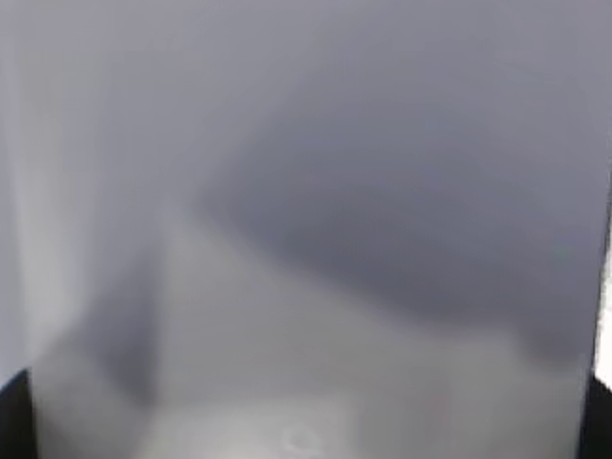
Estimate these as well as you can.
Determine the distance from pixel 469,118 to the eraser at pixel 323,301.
2.4cm
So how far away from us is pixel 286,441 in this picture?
10.4cm
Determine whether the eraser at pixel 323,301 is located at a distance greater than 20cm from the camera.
nope
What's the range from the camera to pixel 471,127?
9.2cm
